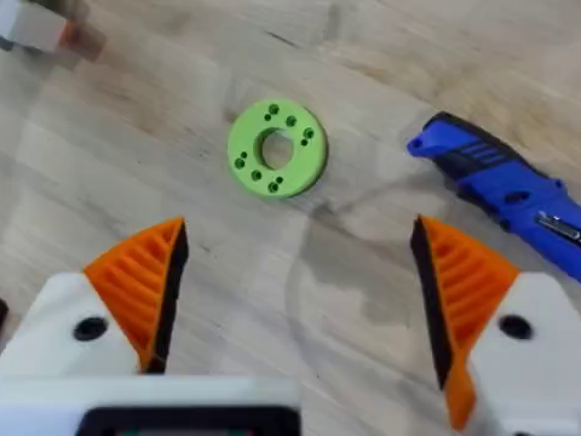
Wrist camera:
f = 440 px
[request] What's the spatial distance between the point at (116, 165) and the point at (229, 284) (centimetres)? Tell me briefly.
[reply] The actual distance between the point at (116, 165) and the point at (229, 284) is close to 16.8cm.
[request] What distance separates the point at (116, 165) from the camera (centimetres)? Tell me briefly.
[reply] Looking through the camera, the point at (116, 165) is about 45.2cm away.
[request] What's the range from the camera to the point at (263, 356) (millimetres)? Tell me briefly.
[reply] The camera sees the point at (263, 356) at a depth of 431mm.
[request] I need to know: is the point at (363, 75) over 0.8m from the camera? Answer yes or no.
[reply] no
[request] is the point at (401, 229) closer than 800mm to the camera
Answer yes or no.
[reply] yes
